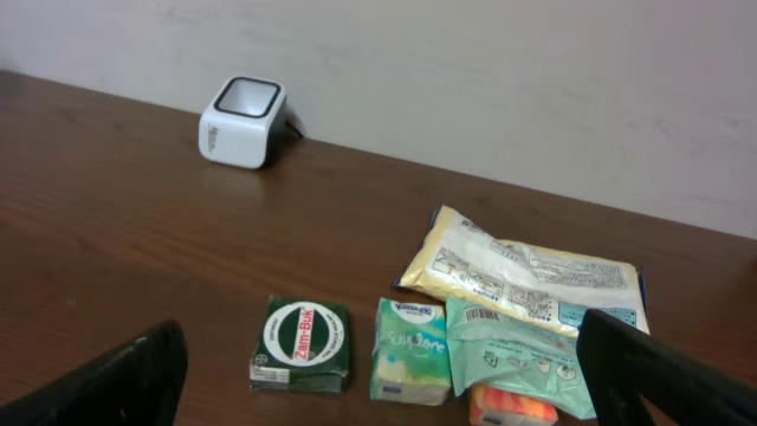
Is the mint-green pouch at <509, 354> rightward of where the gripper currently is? yes
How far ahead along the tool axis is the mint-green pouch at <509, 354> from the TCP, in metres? About 0.112 m, forward only.
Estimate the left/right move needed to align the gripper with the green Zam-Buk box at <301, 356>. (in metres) 0.049 m to the left or so.
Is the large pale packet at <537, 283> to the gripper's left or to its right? Pretty sure it's right.
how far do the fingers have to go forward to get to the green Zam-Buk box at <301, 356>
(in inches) Roughly 4.5 in.
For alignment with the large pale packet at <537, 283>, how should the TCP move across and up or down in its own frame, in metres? Go 0.146 m to the right and 0.132 m down.
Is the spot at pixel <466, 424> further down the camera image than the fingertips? Yes.
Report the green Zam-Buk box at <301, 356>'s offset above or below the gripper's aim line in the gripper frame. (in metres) You'd move 0.118 m down.
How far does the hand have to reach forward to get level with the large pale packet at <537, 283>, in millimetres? 217 mm.
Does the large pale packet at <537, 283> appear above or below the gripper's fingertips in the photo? The large pale packet at <537, 283> appears above the gripper's fingertips in the photo.
